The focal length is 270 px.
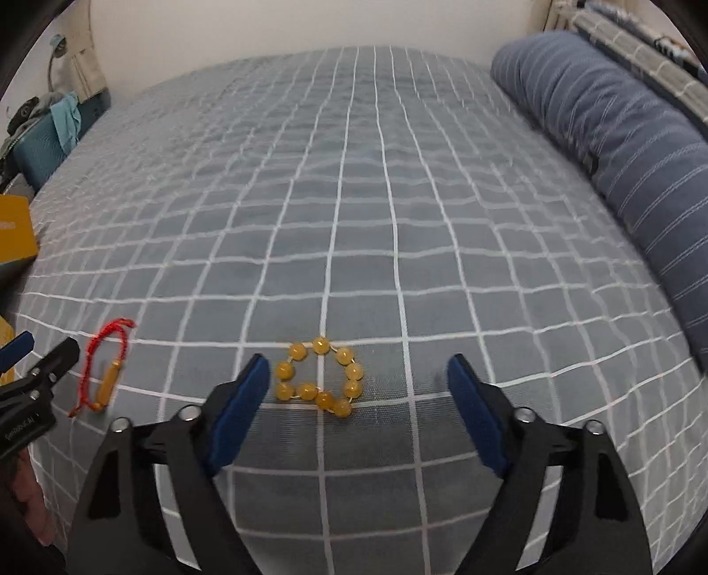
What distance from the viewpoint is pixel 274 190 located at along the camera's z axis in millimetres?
256

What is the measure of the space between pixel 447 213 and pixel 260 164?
22.2 centimetres

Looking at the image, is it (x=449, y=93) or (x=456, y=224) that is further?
(x=449, y=93)

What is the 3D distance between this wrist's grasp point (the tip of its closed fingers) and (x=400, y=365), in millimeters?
31

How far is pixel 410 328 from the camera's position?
0.166 metres

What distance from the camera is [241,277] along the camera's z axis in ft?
0.611

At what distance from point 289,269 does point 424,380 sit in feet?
0.391

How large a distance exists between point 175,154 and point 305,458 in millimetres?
463

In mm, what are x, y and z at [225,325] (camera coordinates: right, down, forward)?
(-89, 24, 161)

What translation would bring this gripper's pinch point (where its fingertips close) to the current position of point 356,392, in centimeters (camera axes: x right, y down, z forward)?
(-0.3, 1.9, 0.8)

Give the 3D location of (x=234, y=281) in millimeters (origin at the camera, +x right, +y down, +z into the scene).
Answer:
(-92, -5, 184)

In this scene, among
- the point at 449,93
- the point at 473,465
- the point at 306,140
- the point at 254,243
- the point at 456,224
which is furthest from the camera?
the point at 449,93

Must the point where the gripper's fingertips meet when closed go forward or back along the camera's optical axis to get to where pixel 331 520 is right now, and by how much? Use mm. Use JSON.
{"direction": "back", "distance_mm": 31}

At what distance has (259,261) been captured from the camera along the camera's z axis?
19.7cm

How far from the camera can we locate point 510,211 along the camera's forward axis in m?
0.249

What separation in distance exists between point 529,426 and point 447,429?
7.5 cm

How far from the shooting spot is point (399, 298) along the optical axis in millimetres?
180

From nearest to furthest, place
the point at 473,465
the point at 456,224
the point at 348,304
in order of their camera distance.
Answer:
the point at 473,465, the point at 348,304, the point at 456,224

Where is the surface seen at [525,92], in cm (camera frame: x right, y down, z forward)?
(38.5, -45.8, 42.6)

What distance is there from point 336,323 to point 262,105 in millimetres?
502

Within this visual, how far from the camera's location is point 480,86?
522mm

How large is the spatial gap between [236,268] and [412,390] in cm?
15.0

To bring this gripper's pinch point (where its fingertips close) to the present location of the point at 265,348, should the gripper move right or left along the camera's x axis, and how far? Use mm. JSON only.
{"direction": "left", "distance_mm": 58}

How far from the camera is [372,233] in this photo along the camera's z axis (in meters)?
0.218

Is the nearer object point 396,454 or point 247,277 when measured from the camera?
point 396,454

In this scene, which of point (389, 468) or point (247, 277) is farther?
point (247, 277)

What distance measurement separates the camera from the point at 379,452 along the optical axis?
0.121 m
